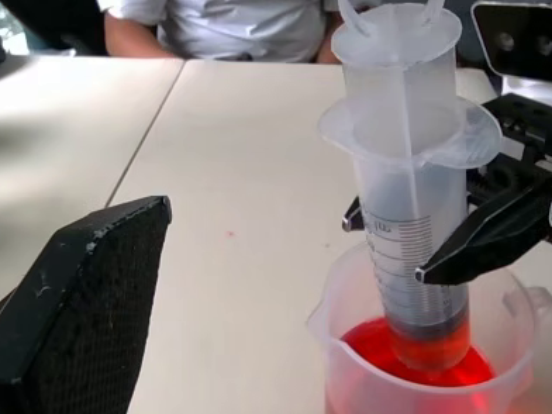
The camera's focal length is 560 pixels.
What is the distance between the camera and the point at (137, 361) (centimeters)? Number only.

8.7

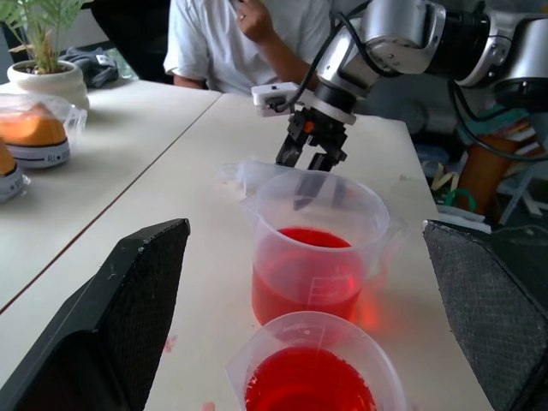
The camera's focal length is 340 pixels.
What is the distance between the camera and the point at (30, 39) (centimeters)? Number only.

46.7

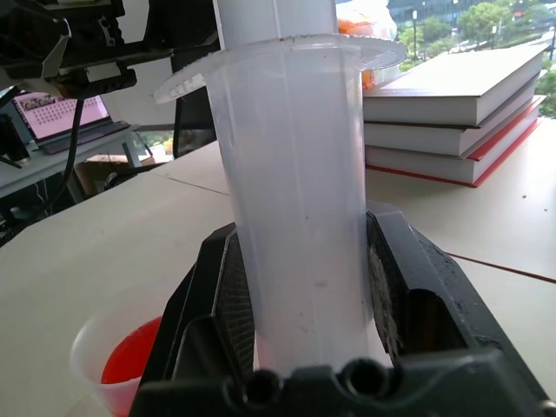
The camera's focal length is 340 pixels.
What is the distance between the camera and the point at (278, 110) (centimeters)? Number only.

7.2

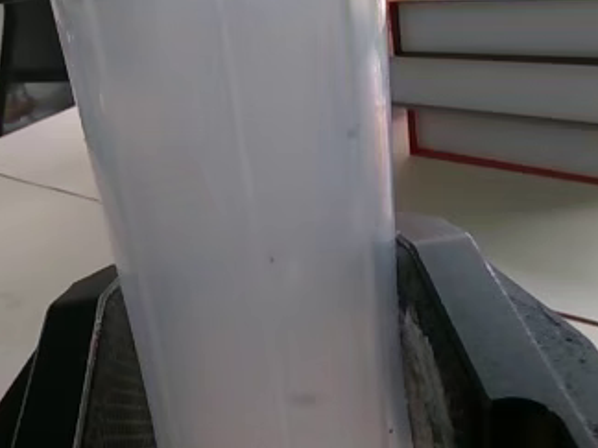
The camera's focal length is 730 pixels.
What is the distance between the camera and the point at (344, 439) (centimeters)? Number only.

8.6

